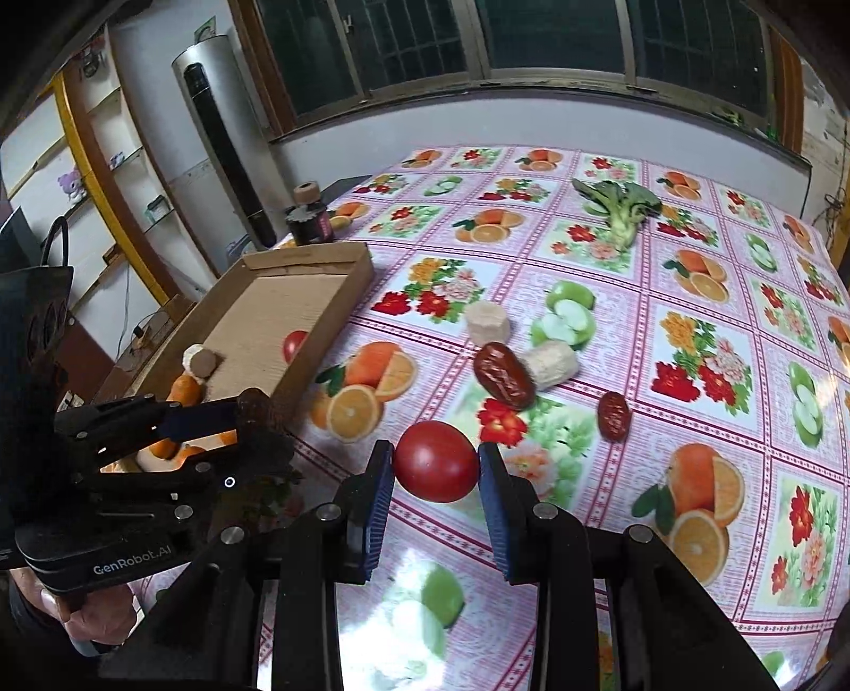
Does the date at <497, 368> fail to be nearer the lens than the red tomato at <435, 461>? yes
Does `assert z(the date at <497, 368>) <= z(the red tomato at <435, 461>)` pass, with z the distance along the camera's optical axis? no
